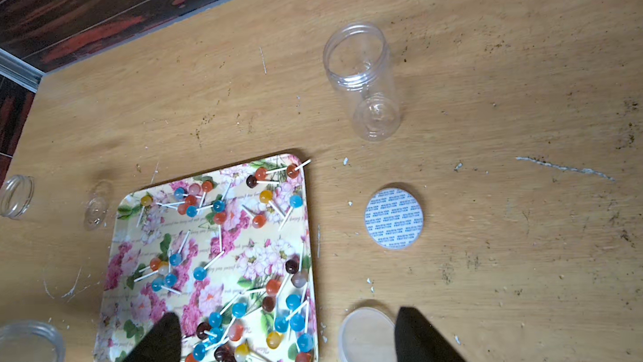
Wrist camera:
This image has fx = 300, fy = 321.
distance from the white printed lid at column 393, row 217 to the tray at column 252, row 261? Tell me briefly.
About 159 mm.
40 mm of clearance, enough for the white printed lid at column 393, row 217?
no
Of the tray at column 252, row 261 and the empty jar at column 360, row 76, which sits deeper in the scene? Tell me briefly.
the tray
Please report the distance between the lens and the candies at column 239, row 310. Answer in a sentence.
It's about 315 mm away.
